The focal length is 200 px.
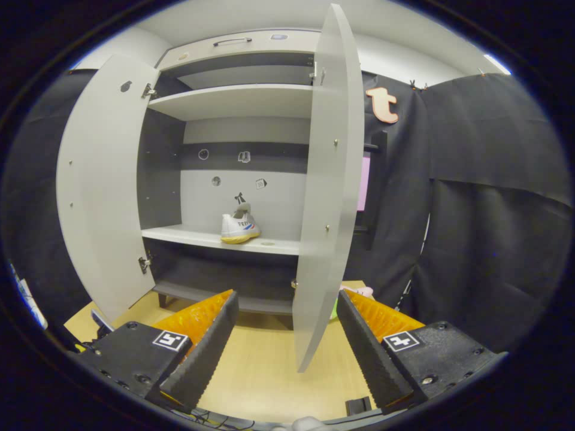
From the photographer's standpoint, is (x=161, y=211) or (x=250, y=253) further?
(x=250, y=253)

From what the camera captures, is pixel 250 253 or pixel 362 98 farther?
pixel 250 253

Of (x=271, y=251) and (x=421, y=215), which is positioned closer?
(x=271, y=251)

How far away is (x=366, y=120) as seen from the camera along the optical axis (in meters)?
0.84

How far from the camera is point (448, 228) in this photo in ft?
2.43

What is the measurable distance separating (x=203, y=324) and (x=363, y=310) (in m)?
0.10

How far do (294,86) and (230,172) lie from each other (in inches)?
16.97

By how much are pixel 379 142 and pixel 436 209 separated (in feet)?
1.72

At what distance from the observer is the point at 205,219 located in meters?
0.73

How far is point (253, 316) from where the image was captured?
0.57m

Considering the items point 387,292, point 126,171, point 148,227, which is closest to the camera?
point 126,171

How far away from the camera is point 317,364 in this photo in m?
0.36

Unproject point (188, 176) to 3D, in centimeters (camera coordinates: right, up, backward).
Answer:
(-39.7, 17.8, -68.4)

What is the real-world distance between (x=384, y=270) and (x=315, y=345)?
3.199 ft

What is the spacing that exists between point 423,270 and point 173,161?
1431 mm

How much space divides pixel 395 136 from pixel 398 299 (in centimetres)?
118.3

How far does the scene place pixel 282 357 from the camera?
39.3cm

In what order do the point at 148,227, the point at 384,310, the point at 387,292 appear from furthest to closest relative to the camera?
the point at 387,292, the point at 148,227, the point at 384,310

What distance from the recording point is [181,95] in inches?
14.06

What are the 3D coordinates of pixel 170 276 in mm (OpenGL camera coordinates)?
(-418, -243, -560)

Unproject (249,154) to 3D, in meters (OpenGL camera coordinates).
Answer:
(-0.140, 0.255, -0.666)

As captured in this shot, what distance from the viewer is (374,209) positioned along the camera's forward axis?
0.94 meters

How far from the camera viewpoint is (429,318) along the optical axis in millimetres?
751
